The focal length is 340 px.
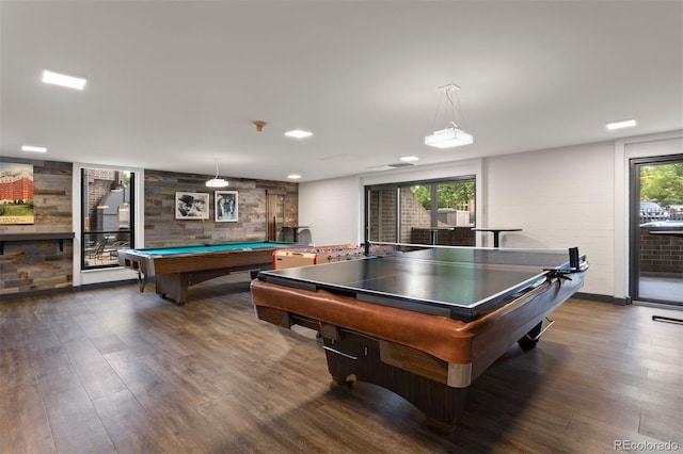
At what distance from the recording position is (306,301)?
1621 millimetres

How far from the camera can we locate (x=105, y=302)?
5137 mm

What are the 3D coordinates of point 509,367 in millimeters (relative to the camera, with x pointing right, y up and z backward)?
(1381, -1153, -2760)

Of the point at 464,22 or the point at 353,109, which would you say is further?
the point at 353,109

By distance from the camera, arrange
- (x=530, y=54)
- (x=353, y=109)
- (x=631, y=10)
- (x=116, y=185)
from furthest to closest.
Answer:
(x=116, y=185), (x=353, y=109), (x=530, y=54), (x=631, y=10)

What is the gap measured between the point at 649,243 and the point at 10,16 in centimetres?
695

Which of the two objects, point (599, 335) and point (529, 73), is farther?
point (599, 335)

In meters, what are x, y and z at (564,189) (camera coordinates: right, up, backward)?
(3.45, 0.59, -5.21)

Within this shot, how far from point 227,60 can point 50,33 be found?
982mm

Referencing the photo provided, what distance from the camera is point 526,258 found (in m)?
2.88

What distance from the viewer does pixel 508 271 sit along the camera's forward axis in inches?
86.4

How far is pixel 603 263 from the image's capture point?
4.91 meters

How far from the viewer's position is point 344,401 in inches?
89.0

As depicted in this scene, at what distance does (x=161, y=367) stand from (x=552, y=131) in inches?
199

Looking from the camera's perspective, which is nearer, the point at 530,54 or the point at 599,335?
the point at 530,54

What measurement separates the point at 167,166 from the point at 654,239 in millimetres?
8281

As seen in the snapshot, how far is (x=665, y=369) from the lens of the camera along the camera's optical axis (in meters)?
2.66

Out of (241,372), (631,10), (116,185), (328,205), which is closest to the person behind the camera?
(631,10)

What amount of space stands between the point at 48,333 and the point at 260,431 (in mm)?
3273

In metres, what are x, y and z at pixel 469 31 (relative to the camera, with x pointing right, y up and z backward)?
(0.75, 1.15, -1.98)

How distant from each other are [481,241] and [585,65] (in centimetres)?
396

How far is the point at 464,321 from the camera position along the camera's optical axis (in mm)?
1164

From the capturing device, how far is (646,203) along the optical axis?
4.70m
